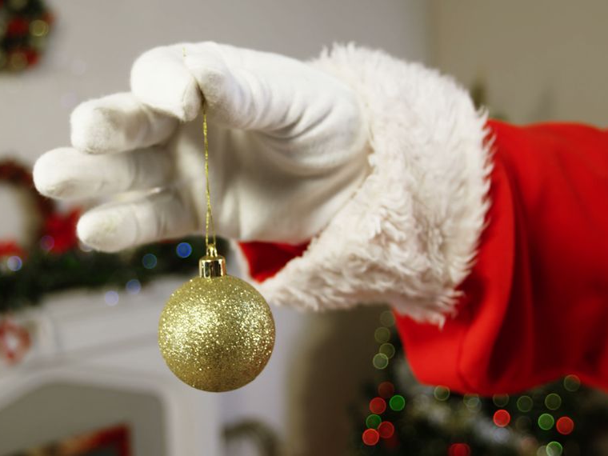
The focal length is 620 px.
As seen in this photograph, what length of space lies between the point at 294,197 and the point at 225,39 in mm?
1483

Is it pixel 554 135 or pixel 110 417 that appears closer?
pixel 554 135

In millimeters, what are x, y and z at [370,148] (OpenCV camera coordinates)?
(57, -70, 548)

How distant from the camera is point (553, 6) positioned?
1.93 m

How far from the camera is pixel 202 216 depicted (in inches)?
19.7

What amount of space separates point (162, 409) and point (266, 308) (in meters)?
1.72

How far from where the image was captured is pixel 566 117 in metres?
1.94

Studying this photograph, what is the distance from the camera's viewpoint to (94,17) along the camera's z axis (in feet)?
6.06

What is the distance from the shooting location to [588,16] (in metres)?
1.83

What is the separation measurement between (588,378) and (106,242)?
52 centimetres

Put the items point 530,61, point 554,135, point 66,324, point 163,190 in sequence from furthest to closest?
point 530,61 → point 66,324 → point 554,135 → point 163,190

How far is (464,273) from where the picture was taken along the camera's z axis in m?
0.55

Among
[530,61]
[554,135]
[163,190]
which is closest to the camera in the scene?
[163,190]

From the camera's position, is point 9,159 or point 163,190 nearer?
point 163,190

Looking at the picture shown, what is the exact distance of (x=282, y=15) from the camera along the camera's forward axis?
203cm

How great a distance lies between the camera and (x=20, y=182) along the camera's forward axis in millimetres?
1752

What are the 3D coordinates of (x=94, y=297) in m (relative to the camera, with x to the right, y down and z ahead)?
(-0.59, 0.19, 1.71)

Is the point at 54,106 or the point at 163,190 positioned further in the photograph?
the point at 54,106

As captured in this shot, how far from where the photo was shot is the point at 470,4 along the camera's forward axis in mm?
2223

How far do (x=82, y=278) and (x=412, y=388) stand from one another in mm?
1049

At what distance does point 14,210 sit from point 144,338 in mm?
540

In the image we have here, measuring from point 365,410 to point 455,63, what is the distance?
1.32 m

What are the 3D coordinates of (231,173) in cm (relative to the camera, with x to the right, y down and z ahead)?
(-6, -5, 51)
